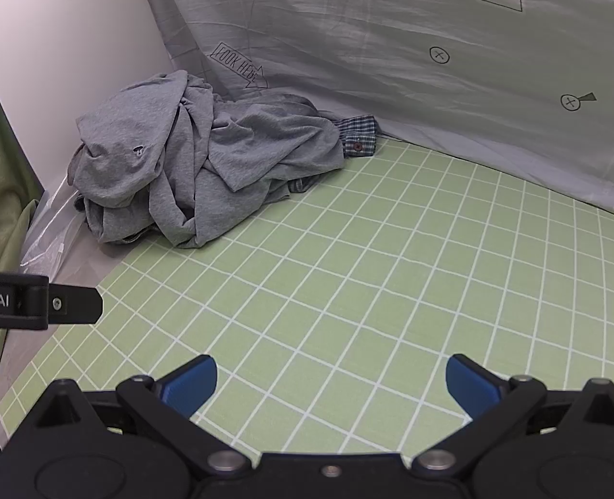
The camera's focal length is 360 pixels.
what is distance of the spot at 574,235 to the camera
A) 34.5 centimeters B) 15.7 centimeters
A)
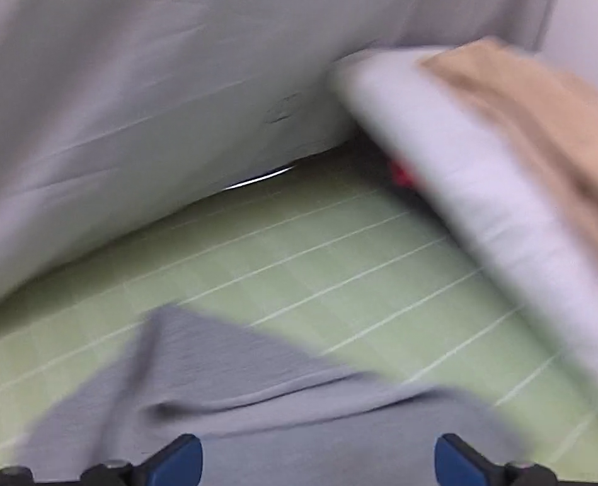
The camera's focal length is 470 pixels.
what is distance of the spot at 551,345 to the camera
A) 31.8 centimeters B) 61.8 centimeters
A)
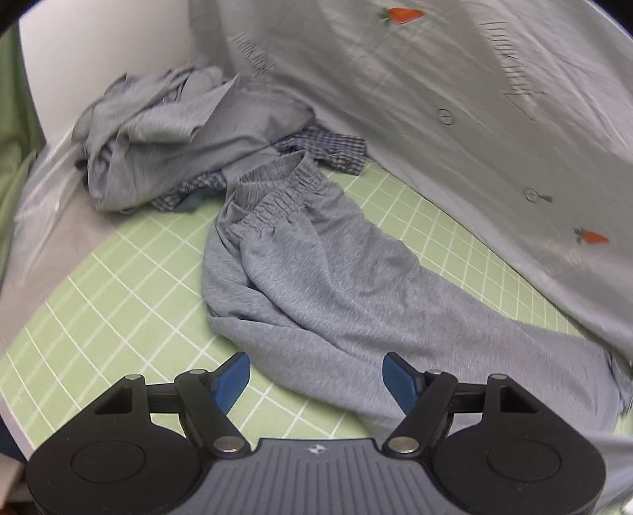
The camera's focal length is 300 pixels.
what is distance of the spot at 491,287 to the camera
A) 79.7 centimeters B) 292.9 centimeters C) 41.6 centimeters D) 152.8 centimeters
C)
